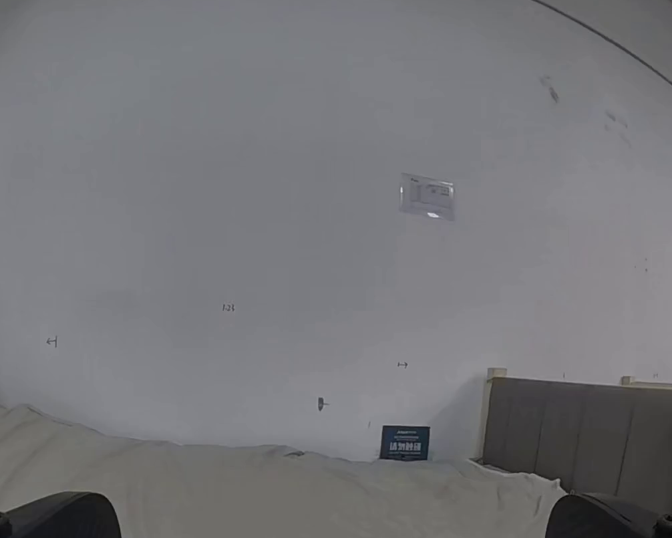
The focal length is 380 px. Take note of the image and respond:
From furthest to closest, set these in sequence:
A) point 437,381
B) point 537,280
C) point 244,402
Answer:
point 537,280, point 437,381, point 244,402

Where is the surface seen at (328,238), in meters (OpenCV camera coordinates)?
(-0.024, -0.106, 1.334)

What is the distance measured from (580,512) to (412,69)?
1.815 m

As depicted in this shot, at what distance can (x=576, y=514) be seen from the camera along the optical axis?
0.067m

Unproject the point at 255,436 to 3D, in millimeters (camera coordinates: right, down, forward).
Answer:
(-264, 543, 1138)

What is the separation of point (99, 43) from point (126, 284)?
3.929ft

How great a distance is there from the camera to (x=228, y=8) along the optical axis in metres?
1.493

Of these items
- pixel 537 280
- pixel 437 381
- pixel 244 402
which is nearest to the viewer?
pixel 244 402

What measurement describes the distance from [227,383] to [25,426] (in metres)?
0.661

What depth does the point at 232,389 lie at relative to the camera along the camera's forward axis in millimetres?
1164

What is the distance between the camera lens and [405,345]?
1295mm

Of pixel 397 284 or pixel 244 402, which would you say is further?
pixel 397 284

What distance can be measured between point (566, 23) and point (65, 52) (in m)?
2.981

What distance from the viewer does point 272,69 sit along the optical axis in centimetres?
145.0

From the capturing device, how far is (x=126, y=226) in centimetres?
122.0

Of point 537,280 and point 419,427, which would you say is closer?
point 419,427

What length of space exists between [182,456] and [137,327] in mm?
490

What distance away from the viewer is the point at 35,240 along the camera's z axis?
1.150 metres

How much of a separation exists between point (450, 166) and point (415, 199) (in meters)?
0.238

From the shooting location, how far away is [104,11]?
1.403 metres

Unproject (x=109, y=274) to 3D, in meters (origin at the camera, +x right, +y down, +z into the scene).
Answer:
(-0.786, 0.002, 1.176)

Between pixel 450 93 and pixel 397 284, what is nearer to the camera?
pixel 397 284

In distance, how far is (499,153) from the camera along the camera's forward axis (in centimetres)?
155.3
